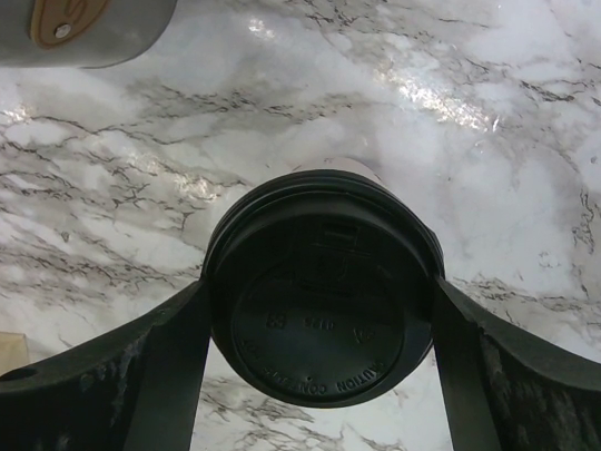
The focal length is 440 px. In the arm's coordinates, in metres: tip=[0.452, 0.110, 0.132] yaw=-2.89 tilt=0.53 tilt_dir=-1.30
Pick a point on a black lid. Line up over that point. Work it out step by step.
Black lid: at (321, 267)
Going straight down, the gripper lands at: (322, 289)
Error right in the picture ≈ -0.001 m
Error up in the picture ≈ 0.009 m
Picture right, in the arm's axes = (cos(yaw), sin(yaw)) = (cos(-2.89), sin(-2.89)) = (-0.969, -0.249)
Picture up, in the arm's axes = (-sin(yaw), cos(yaw)) = (0.249, -0.969)
Move = error right · picture right + error up · picture up = -0.001 · (-0.969, -0.249) + 0.009 · (0.249, -0.969) = (0.003, -0.008) m
Target = tip + move = (0.452, 0.110) + (0.003, -0.008) = (0.455, 0.102) m
Distance to move = √(0.003² + (-0.008)²) = 0.009 m
Lined up to begin with (within 0.02 m)? 0.009 < 0.02, so yes
